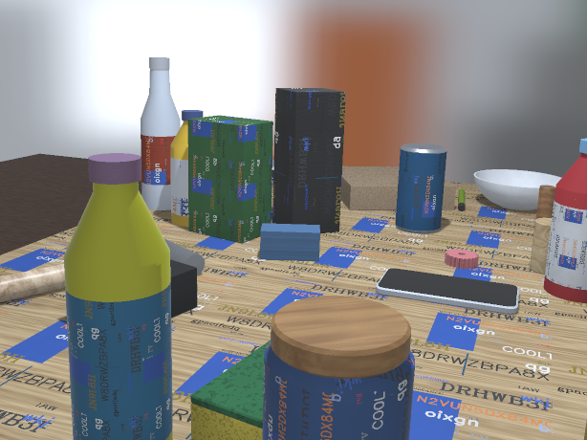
What's the z-distance of the gear located at (x=461, y=258) from the camera? 80.5 centimetres
What's the z-distance of the bowl located at (x=511, y=193) from the camera? 106.0 centimetres
What's the z-distance of the bottle located at (x=158, y=137) from the camera? 100.2 centimetres
What's the z-distance of the spot at (x=302, y=397) from the camera? 32.8 centimetres
